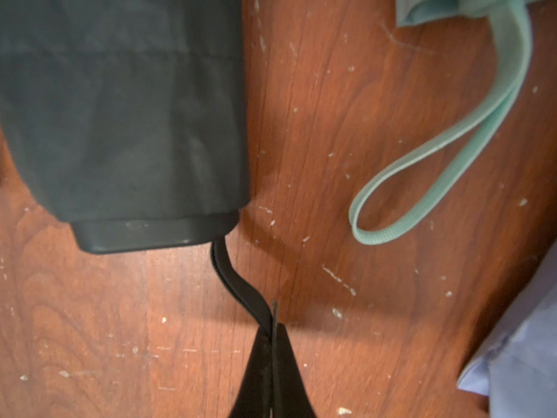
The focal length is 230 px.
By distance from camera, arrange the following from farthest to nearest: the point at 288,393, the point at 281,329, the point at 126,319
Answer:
the point at 126,319, the point at 281,329, the point at 288,393

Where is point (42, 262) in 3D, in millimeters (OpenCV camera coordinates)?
(-109, 23, 106)

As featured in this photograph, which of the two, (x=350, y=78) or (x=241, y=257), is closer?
(x=350, y=78)

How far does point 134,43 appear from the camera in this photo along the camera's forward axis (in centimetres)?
5.5

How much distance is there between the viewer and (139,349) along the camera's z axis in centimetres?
11.8

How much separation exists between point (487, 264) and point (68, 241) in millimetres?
178

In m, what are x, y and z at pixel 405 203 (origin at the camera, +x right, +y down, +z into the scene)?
(0.049, -0.002, 0.091)

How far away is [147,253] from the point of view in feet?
0.335

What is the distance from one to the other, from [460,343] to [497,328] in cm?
1.9

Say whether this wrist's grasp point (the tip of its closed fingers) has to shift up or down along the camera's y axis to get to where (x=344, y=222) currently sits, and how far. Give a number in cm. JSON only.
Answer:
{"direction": "up", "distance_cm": 4.5}

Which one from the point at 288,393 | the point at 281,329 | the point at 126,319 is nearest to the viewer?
the point at 288,393

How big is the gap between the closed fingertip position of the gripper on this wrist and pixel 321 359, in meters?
0.032

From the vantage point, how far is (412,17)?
70 millimetres

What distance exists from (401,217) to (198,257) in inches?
3.35

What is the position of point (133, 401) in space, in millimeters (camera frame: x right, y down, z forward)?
(-79, 98, 127)

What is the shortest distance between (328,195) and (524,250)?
0.081 metres

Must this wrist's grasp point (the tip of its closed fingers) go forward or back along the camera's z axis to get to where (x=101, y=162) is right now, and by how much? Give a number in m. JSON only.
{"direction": "back", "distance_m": 0.036}

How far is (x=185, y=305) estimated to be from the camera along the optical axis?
10.8 centimetres

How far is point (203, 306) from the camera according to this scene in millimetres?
108

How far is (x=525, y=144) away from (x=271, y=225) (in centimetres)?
9.6

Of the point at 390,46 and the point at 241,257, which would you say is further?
the point at 241,257

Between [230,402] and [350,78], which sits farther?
[230,402]

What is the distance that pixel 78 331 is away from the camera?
0.383ft

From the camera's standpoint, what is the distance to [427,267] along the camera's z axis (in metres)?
0.098

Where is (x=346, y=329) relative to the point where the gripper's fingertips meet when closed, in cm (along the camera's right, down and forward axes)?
(3.1, 0.1, 1.2)

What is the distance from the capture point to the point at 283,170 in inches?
3.50

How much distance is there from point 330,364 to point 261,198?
83 millimetres
